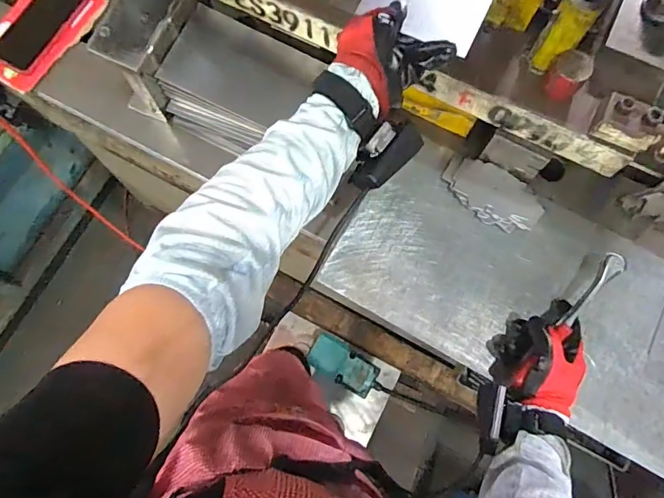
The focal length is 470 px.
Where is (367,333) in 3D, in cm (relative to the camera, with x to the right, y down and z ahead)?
(10.5, 24.8, 136.6)

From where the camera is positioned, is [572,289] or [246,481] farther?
[572,289]

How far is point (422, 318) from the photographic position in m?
0.611

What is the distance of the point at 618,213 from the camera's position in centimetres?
64.9

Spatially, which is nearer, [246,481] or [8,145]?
[246,481]

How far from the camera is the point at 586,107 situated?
0.542 metres

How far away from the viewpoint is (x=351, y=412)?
1.362 m

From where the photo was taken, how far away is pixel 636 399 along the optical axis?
1.917 feet

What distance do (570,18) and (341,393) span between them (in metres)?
1.097

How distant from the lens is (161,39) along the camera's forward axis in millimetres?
581

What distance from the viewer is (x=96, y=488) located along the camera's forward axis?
0.787 feet

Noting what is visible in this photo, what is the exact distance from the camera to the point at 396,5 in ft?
1.517

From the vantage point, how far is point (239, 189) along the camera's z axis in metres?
0.348

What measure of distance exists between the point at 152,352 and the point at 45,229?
4.928 feet

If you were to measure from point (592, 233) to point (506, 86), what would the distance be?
243mm

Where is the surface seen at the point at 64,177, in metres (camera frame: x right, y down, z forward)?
(-0.845, -0.226, 1.477)

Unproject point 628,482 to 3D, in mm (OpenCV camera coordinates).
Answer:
(937, 735, 1473)

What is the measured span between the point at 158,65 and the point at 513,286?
1.776 ft

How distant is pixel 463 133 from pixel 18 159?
3.848 feet

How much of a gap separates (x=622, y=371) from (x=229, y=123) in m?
0.616

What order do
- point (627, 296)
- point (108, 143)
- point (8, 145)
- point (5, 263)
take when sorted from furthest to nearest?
point (5, 263), point (8, 145), point (108, 143), point (627, 296)

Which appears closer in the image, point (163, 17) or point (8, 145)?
point (163, 17)

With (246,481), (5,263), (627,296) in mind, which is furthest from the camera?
(5,263)
